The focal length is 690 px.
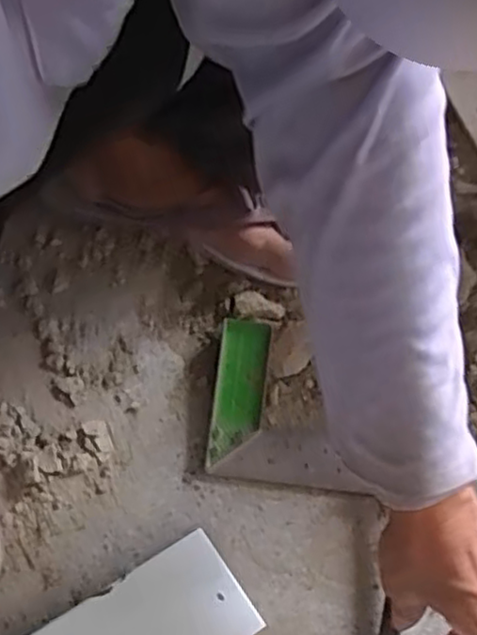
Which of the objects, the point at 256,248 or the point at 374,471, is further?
the point at 256,248

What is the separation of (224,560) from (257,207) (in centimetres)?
27.9

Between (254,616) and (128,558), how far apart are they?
0.103 m

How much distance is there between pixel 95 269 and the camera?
1.959 ft

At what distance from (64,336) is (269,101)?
0.295m

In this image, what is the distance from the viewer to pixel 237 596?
1.535 feet

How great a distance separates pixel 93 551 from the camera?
1.606 feet

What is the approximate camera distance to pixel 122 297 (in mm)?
589

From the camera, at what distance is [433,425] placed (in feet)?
1.172

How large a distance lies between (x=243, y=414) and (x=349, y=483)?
0.097 meters

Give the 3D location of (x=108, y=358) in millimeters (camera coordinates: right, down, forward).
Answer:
(-105, 36, 562)

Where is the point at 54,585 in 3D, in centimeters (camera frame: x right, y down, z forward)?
(-13.6, 19.6, 47.6)

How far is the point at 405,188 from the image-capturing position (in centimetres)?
33.0

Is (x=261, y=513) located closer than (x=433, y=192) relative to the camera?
No

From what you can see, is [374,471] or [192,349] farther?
[192,349]

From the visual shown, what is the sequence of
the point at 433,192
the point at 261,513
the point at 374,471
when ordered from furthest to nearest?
1. the point at 261,513
2. the point at 374,471
3. the point at 433,192

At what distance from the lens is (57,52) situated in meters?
0.308

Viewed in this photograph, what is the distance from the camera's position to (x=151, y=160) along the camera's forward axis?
0.533 meters

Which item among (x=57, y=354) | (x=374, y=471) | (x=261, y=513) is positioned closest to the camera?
(x=374, y=471)

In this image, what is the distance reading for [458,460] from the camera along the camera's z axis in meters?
0.370

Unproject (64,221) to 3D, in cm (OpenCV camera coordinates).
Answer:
(-14.5, -7.3, 60.8)

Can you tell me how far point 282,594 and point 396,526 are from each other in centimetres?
13.7

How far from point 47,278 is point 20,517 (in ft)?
0.648
